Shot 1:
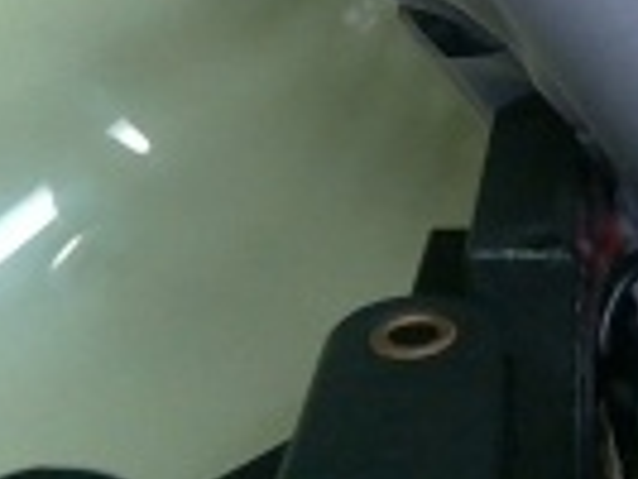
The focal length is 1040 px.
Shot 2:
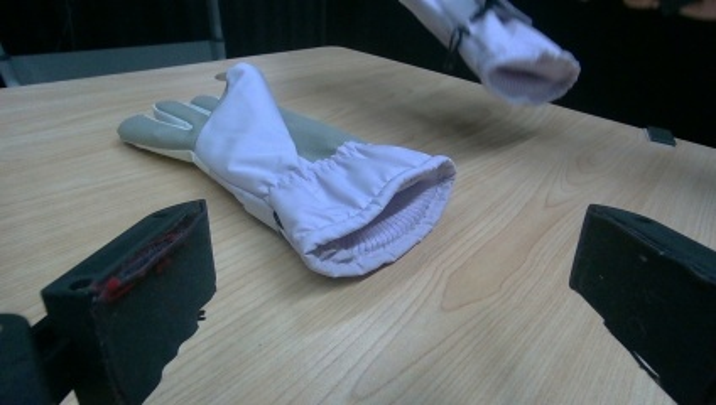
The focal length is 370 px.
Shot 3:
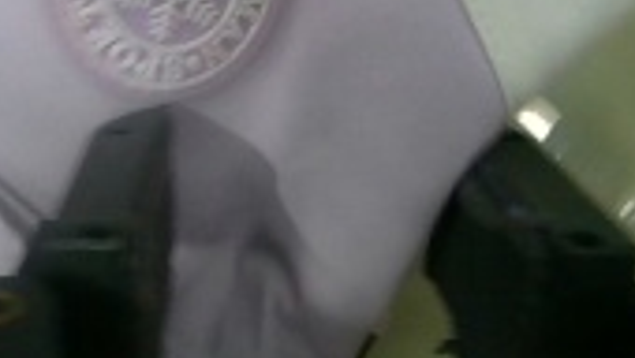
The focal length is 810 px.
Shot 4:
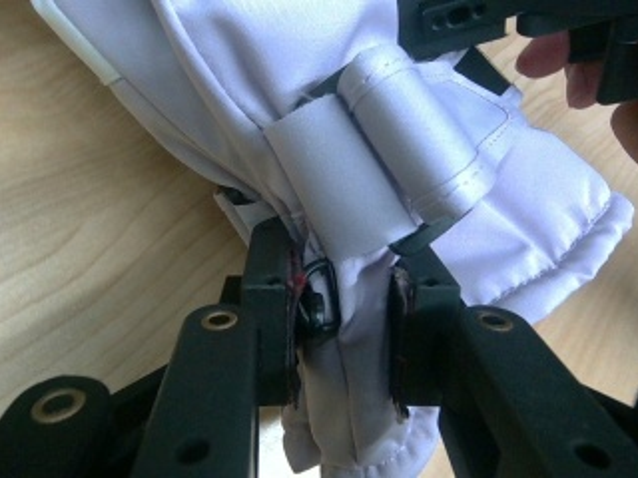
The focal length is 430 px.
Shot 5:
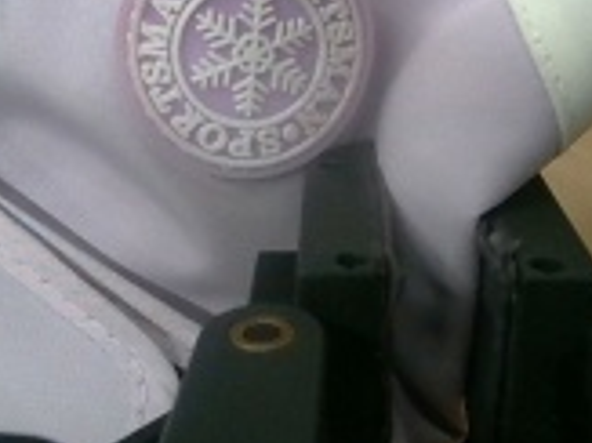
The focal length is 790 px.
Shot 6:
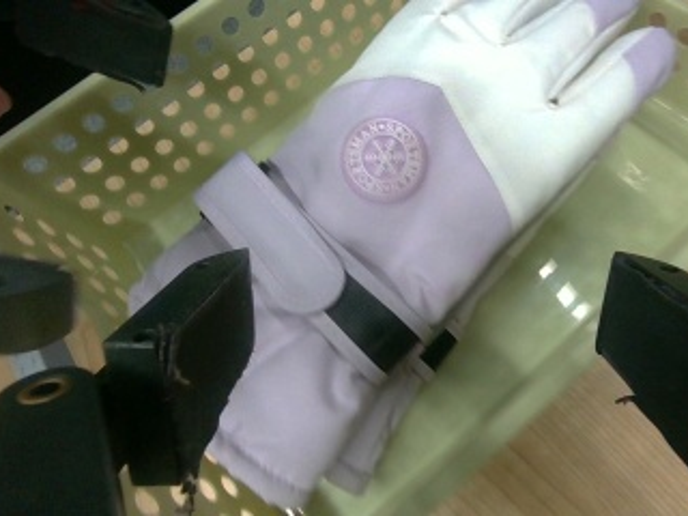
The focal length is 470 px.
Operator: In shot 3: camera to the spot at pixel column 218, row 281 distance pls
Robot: 9.5 cm
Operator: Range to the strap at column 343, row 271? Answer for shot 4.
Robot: 8.2 cm
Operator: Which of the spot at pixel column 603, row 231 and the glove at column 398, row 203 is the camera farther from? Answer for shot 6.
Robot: The spot at pixel column 603, row 231
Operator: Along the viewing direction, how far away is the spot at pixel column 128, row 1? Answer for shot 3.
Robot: 8.8 cm
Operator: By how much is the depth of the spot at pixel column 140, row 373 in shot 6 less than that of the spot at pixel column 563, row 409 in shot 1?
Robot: 2.3 cm
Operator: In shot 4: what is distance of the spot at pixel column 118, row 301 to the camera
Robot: 12.6 cm
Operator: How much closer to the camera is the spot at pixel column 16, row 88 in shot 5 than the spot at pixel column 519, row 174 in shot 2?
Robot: 18.9 cm
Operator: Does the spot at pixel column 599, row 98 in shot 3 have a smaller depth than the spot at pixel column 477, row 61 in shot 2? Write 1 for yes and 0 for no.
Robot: 1
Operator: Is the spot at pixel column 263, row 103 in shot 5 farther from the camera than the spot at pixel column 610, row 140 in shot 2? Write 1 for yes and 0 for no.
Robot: 0
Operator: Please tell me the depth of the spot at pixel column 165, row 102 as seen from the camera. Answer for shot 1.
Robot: 25.9 cm
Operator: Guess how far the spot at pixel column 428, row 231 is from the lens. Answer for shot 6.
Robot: 15.9 cm
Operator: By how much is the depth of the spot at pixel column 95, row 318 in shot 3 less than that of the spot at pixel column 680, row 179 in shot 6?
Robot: 13.4 cm
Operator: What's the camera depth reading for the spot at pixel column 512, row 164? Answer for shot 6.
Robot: 15.5 cm
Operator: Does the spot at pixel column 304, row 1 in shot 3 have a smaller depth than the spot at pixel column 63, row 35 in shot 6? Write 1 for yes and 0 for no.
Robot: 1
